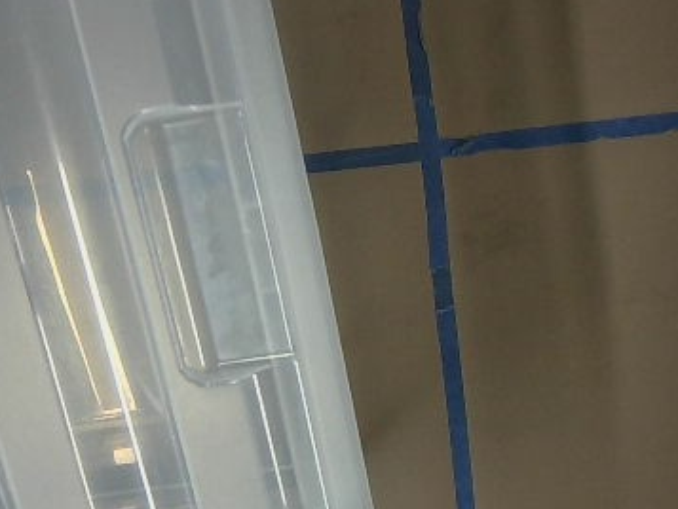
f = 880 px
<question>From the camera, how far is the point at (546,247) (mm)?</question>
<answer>roughly 447mm</answer>
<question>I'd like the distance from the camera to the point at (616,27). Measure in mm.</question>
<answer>roughly 419mm</answer>
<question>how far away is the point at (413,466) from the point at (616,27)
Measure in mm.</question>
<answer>roughly 254mm</answer>
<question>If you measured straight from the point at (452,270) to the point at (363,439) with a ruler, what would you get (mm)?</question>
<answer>roughly 107mm</answer>
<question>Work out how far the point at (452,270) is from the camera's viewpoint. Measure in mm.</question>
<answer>roughly 454mm</answer>
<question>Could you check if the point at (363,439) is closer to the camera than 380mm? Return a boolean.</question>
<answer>false</answer>
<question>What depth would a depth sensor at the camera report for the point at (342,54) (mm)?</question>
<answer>roughly 435mm</answer>
